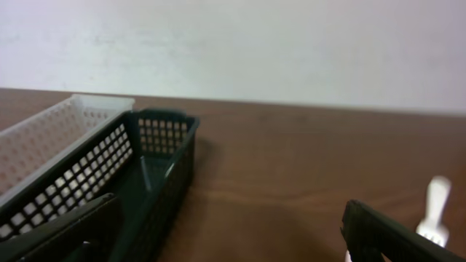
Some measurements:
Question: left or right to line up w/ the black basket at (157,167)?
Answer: It's left for the black basket at (157,167).

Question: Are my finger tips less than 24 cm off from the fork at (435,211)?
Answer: No

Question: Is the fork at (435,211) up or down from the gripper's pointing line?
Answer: In the end effector's frame, the vertical direction toward the fork at (435,211) is down.

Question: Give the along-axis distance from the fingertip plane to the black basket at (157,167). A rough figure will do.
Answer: About 25 cm.

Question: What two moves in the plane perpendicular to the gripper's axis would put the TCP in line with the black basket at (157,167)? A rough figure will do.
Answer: It's 12 cm left and 14 cm down in the gripper's frame.

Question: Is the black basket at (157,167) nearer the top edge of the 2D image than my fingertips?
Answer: Yes.

